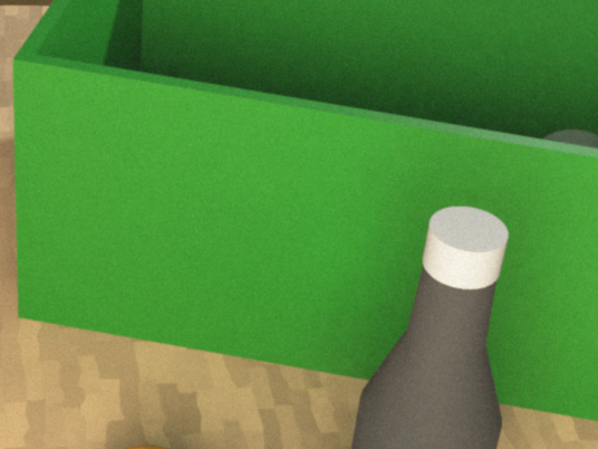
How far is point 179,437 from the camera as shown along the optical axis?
0.753 metres

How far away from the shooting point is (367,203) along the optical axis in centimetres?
74.0

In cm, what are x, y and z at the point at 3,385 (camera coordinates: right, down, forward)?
(-16.2, 8.8, 77.3)

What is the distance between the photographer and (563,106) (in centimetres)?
97.1

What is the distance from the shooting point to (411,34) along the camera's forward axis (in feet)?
3.147

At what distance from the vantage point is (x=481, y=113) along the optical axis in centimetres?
98.4

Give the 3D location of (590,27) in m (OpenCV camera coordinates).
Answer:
(0.194, -0.131, 0.936)

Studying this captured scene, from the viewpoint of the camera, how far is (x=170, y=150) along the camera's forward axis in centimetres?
74.0

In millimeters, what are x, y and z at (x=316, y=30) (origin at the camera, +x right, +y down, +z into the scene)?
(12, -133, 969)

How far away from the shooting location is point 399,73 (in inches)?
38.46

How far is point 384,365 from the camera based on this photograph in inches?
22.50

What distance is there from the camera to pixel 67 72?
72.4cm
